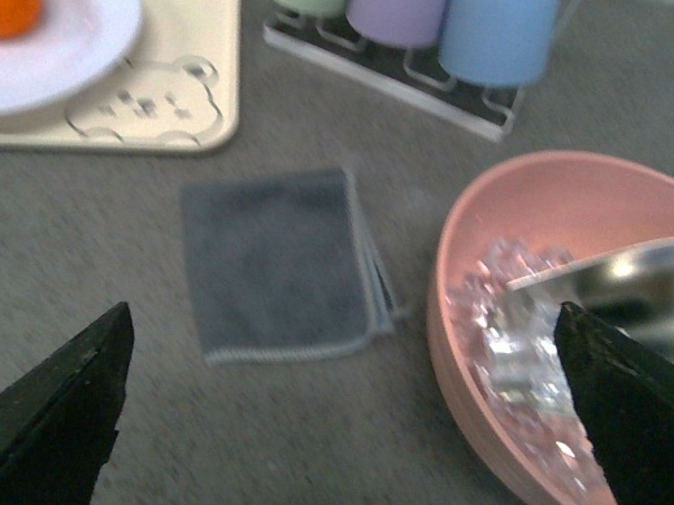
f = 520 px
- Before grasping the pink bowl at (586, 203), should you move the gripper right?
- Yes
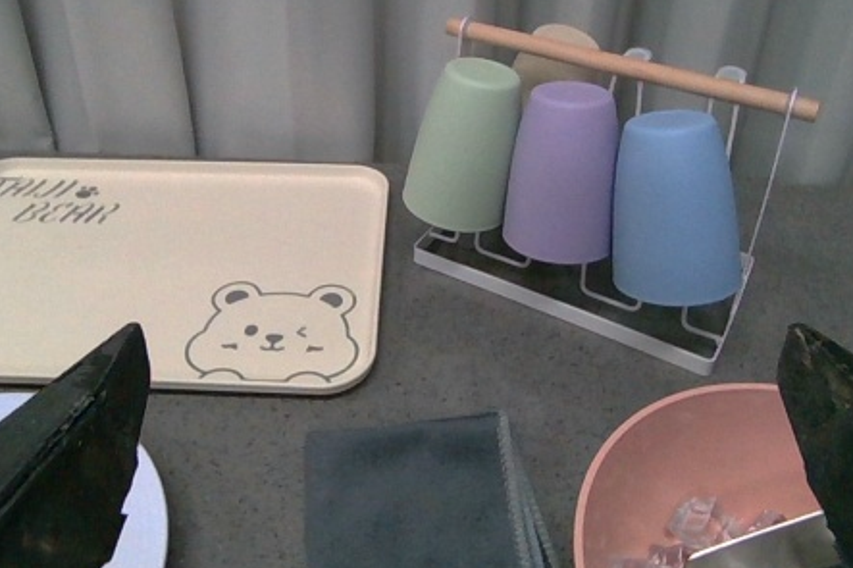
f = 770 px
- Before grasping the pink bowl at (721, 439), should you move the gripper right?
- Yes
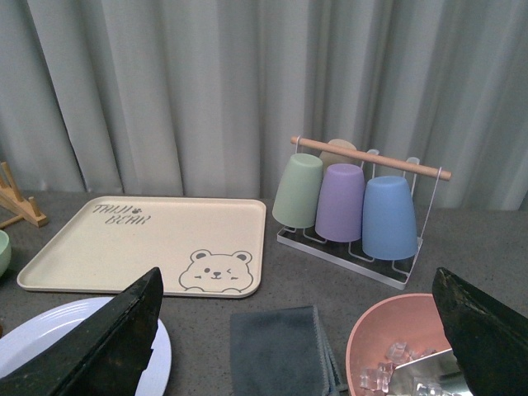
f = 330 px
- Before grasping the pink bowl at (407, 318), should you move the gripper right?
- Yes
